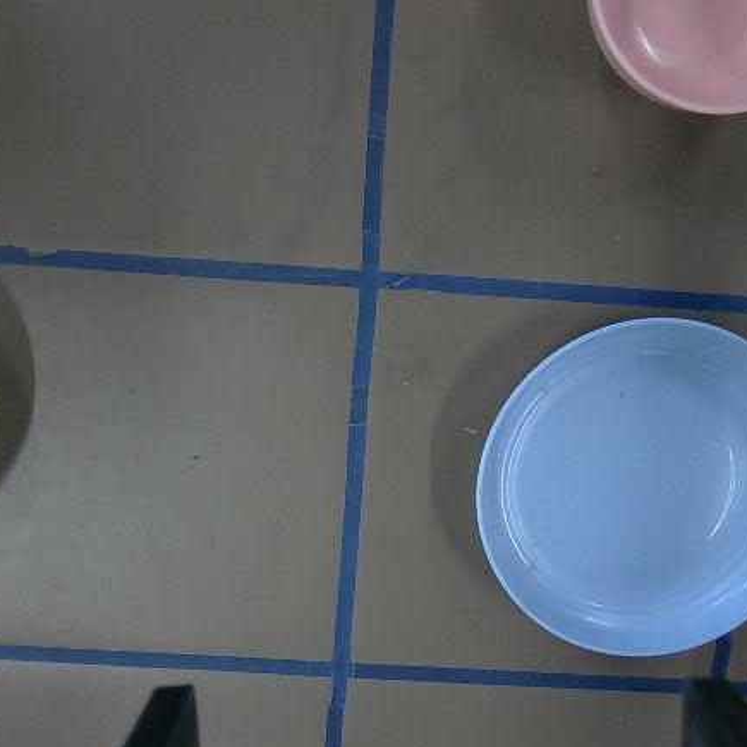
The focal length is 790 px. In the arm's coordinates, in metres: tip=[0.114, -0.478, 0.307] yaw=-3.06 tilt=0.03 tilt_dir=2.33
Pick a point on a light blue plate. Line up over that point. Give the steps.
Light blue plate: at (649, 488)
Spot straight below the gripper: (388, 448)
Offset right in the image ≈ 0.157 m
Offset up in the image ≈ -0.027 m
Image right, in the arm's axes = (cos(yaw), sin(yaw)) = (cos(-3.06), sin(-3.06)) = (-0.997, -0.082)
Image up, in the arm's axes = (-sin(yaw), cos(yaw)) = (0.082, -0.997)
Move = offset right × image right + offset up × image up = 0.157 × (-0.997, -0.082) + (-0.027) × (0.082, -0.997) = (-0.159, 0.014) m
Target = tip + move = (0.114, -0.478) + (-0.159, 0.014) = (-0.045, -0.464) m
Distance to move = √((-0.159)² + 0.014²) = 0.160 m
Lined up to begin with (within 0.02 m)? 0.160 ≥ 0.02, so no
